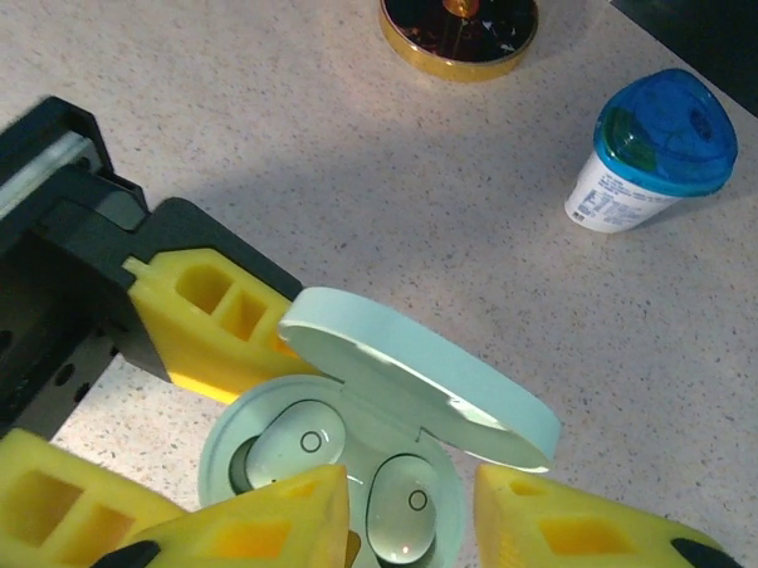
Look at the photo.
Starting at the blue lid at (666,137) in the picture, which horizontal direction leads toward the whitish earbud at (400,514), right or left? Return JSON.
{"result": "left"}
If you're looking at the whitish earbud at (400,514) in the image and want to look at the blue lid next, which way do you shift your gaze, left or right? Return JSON.
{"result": "right"}
If someone wrongly assumed the blue lid and the whitish earbud at (400,514) were equally far from the camera, would they overestimate or underestimate how big the whitish earbud at (400,514) is compared with the blue lid? Return JSON.
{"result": "overestimate"}
A robot must reject the incorrect claim about distance to the camera. Which does it reject: the blue lid is nearer or the whitish earbud at (400,514) is nearer? Return JSON.
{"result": "the blue lid is nearer"}
Ranking the objects by how close they appear to the image's bottom edge, closest first, does the blue lid rank above the whitish earbud at (400,514)? Return JSON.
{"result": "no"}
